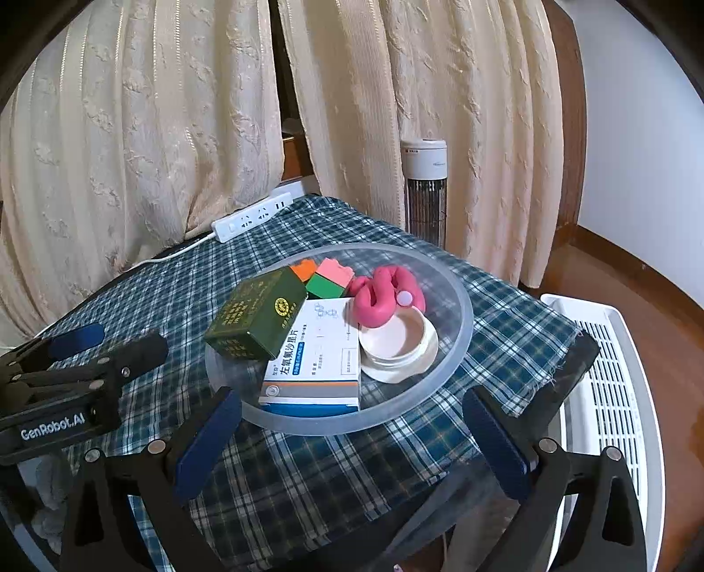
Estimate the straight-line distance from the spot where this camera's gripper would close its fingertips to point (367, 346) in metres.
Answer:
0.066

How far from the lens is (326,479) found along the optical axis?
0.143 meters

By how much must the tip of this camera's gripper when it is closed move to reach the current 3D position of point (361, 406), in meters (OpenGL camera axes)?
(0.005, -0.032, -0.056)

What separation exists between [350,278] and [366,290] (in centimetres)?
4.9

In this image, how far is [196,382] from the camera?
8.48 inches

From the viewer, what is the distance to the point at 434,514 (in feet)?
0.382

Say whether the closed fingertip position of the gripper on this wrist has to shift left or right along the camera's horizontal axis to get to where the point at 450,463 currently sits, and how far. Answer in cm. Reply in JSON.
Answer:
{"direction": "right", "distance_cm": 5.8}

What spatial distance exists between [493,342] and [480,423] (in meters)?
0.138

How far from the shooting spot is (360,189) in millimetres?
626

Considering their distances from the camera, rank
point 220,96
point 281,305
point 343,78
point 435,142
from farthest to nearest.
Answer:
point 435,142, point 343,78, point 220,96, point 281,305

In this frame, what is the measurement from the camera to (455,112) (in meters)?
0.627

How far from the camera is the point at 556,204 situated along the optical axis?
0.974 meters

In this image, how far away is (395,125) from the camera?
47.9cm

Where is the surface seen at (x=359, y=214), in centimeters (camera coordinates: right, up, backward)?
(1.1, 17.4, -47.6)

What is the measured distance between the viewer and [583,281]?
1353 mm

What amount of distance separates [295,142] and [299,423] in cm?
65.1

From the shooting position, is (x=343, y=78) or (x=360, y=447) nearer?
(x=360, y=447)

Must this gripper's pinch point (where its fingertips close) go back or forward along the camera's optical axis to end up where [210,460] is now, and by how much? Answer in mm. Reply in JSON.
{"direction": "back", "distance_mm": 57}

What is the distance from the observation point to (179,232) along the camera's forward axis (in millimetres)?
494

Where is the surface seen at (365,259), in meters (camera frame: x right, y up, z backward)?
(0.014, 0.061, -0.322)

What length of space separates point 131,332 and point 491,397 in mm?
435

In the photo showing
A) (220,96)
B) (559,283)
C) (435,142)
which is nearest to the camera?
(220,96)

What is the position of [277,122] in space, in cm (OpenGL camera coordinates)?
(-15.5, 38.4, -44.3)

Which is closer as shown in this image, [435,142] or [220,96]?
[220,96]

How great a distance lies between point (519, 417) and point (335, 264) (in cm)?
20.2

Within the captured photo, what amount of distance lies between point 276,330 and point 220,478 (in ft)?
0.382

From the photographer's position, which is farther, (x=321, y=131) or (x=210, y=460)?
(x=321, y=131)
